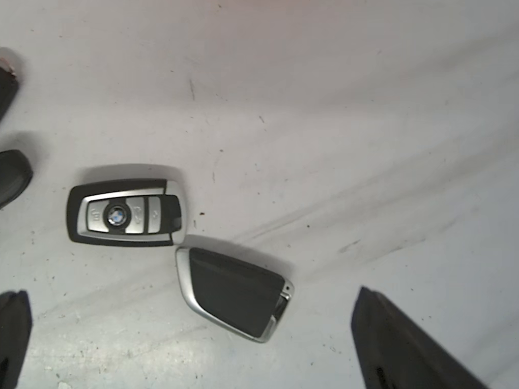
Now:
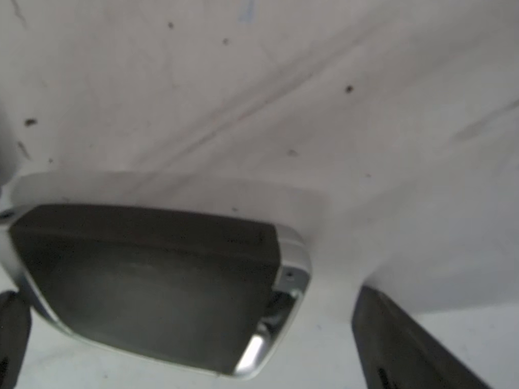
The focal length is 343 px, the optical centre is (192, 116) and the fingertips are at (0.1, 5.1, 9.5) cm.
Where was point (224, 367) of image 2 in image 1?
[256, 336]
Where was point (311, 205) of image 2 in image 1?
[294, 270]
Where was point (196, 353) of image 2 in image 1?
[245, 328]
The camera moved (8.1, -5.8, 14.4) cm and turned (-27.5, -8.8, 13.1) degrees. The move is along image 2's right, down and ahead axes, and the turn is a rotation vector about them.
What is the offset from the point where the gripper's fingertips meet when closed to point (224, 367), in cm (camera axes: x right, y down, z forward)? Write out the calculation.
In image 1: (256, 336)
Lens distortion: small
Corrected for the turn = (256, 336) rotated by (27.5, 8.8, -13.1) degrees = (325, 130)
Shift in y = 130 - 367 = -237 px
Pixels from centre = 130 - 116 = 14 px
Depth = (focal length × move down - pixels from centre × move ahead) / shift = (343 × (-5.8) - 14 × 14.4) / (-237) = (-1989.4 - 201.6) / (-237) = -2191 / (-237) = 9.2 cm
Right of the camera ≈ 0.9 cm
Down from the camera ≈ 6.3 cm
Offset = (right, down, depth) - fingertips = (0.9, 6.3, 9.2) - (0.1, 5.1, 9.5) = (0.8, 1.2, -0.3) cm
Between the fingers? yes
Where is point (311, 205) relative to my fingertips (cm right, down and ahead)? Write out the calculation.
In image 1: (294, 270)
Lens distortion: small, but non-square pixels can throw off triangulation
Depth by eye ≈ 8.5 cm
Right of the camera = (x - centre x) × depth / focal length = (311 - 192) × 8.5 / 343 = 2.9 cm
Down from the camera = (y - centre y) × depth / focal length = (205 - 116) × 8.5 / 343 = 2.2 cm
Offset = (right, down, depth) - fingertips = (2.9, 2.2, 8.5) - (0.1, 5.1, 9.5) = (2.8, -2.9, -1.0) cm
Between the fingers? no
